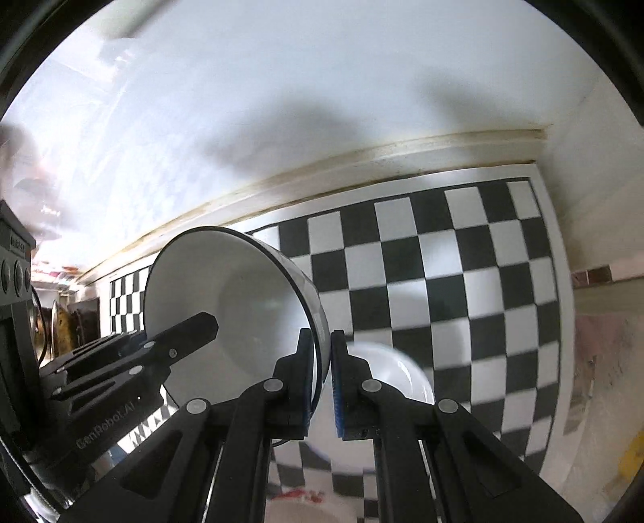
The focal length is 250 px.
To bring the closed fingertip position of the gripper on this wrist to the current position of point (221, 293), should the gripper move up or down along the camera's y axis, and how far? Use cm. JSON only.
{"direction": "up", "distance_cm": 2.2}

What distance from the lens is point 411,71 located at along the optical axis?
10.0 centimetres

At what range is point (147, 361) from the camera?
0.093 m

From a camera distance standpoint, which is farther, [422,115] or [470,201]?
[470,201]

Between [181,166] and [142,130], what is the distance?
5.7cm

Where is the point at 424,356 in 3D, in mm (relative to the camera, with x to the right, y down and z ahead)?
(94, 77, 206)

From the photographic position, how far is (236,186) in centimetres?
22.1

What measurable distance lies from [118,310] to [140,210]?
1.123 ft

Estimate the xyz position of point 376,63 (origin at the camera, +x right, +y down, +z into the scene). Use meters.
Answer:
(0.030, -0.113, 0.096)

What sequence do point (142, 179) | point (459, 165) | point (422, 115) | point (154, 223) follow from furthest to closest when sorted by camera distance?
point (154, 223) → point (459, 165) → point (142, 179) → point (422, 115)

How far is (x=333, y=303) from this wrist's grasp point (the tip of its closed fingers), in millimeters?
113

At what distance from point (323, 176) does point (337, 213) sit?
0.149ft

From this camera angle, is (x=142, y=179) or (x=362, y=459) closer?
(x=142, y=179)

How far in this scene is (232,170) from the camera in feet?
0.632

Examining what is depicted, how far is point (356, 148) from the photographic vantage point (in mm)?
182

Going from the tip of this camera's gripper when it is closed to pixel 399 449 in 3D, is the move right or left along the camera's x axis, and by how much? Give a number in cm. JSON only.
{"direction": "right", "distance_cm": 1.8}

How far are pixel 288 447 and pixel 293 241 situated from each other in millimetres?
241

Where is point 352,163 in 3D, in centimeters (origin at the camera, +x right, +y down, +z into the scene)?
(2.7, -9.5, 20.2)

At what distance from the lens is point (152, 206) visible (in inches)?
8.77

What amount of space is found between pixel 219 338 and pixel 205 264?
5.4 cm

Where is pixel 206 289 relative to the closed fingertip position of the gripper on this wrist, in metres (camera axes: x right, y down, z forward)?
(-0.075, -0.026, 0.018)

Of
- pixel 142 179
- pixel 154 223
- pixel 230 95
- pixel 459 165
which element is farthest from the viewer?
pixel 154 223

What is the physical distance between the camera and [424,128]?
0.153 meters

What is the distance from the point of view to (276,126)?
0.481ft

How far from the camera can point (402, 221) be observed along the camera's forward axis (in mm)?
227

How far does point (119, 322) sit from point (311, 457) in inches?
18.92
